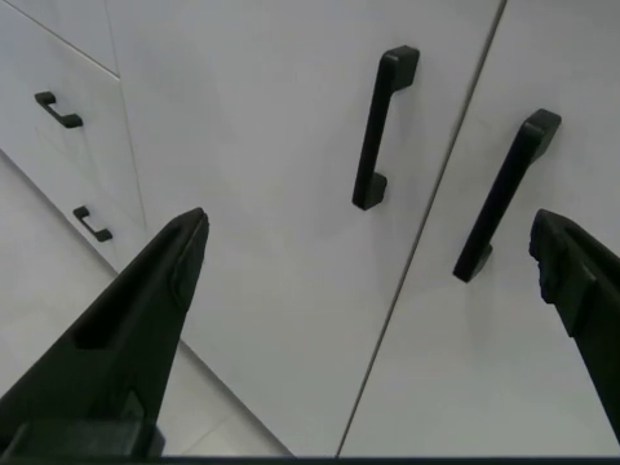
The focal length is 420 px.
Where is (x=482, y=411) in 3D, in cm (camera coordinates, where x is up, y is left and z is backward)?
(-12.5, -12.0, -28.8)

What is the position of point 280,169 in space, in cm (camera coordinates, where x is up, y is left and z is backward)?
(5.0, 2.3, -34.3)

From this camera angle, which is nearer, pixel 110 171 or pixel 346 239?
pixel 346 239

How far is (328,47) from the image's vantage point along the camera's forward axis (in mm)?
260

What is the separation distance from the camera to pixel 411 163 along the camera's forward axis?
0.251 m

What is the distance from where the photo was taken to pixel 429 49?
21.6cm

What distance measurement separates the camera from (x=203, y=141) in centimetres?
40.7

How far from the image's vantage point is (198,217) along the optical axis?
119 mm

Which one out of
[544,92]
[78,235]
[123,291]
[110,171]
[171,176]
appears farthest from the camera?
[78,235]

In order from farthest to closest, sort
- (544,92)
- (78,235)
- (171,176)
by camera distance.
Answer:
(78,235) → (171,176) → (544,92)

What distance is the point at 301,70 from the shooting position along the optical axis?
28.3 centimetres

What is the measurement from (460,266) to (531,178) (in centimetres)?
5.7

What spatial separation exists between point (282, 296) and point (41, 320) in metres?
0.662

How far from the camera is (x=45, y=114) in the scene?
728mm

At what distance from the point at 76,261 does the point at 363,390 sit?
31.78 inches

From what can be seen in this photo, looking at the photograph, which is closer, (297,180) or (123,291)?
(123,291)

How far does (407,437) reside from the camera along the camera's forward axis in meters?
0.367

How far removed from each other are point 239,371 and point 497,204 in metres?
0.489

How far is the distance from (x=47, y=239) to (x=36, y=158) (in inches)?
8.24

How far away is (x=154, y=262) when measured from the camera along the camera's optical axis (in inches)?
4.10

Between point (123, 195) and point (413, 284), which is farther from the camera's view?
point (123, 195)

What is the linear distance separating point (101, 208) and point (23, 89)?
253 mm

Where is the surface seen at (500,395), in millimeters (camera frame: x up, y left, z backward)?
(-108, -125, -270)
